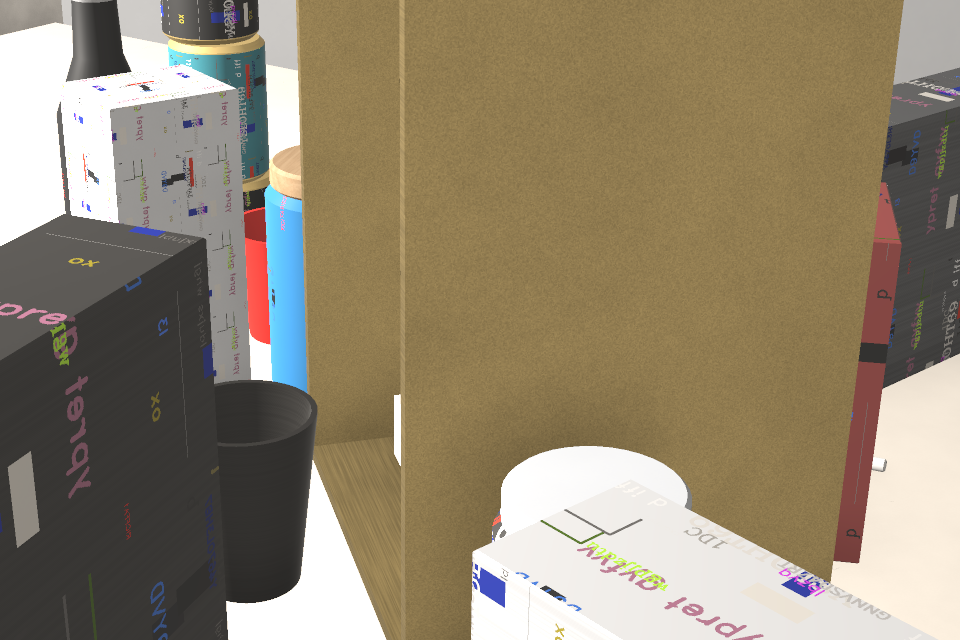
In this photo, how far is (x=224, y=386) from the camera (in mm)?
774

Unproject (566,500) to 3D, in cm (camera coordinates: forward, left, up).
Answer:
(61.2, -3.4, -7.0)

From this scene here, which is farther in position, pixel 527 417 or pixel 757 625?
pixel 527 417

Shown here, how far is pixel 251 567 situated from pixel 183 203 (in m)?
0.23

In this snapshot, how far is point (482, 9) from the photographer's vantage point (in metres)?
0.59

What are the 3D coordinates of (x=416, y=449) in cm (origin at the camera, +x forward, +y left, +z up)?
(65.4, 2.6, -5.4)

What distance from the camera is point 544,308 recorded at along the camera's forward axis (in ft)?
2.12

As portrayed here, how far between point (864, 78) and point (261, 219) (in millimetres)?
514

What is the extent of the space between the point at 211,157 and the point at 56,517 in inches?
15.15

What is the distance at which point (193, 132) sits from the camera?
34.35 inches

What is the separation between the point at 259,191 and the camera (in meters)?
1.24

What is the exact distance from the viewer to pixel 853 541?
2.619 ft

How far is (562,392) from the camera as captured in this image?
2.178 feet

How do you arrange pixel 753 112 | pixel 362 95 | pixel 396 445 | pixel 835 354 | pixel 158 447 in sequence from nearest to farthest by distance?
1. pixel 158 447
2. pixel 753 112
3. pixel 835 354
4. pixel 362 95
5. pixel 396 445

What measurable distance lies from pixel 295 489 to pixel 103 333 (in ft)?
0.72

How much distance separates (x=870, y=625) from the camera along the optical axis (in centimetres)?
39.2

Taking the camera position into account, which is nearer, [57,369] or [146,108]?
[57,369]
